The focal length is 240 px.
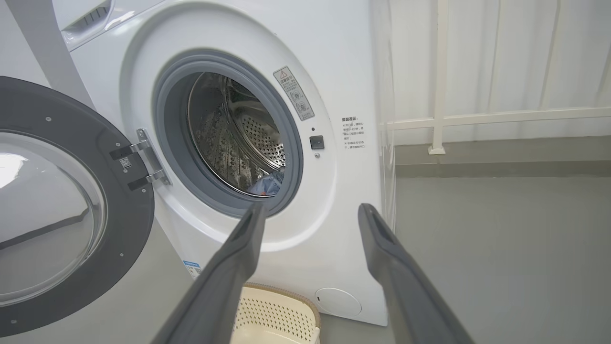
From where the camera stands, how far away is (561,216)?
0.666m

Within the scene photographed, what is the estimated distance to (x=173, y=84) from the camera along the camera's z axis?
1.335 feet

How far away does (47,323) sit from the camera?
403 mm

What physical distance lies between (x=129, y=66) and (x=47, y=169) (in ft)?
0.723

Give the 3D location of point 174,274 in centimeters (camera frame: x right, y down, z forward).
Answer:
(-44.8, 36.2, 80.2)

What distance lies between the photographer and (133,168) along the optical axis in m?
0.481

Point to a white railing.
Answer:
[501, 117]

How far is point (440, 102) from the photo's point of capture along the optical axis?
948 millimetres

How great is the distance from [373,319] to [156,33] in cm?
67.5

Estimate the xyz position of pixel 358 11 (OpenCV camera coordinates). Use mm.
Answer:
(63, -181, 261)

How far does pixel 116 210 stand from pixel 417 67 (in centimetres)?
109.7

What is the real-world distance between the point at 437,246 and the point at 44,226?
905 mm

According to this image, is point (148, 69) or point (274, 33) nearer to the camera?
point (274, 33)

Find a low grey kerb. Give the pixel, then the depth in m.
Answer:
(501, 160), 0.899 m

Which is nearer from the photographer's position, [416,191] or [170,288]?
[170,288]

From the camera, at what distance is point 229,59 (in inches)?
13.94

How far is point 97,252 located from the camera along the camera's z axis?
0.450 meters

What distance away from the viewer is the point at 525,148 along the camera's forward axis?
92.2 centimetres

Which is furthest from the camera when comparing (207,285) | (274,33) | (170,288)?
(170,288)
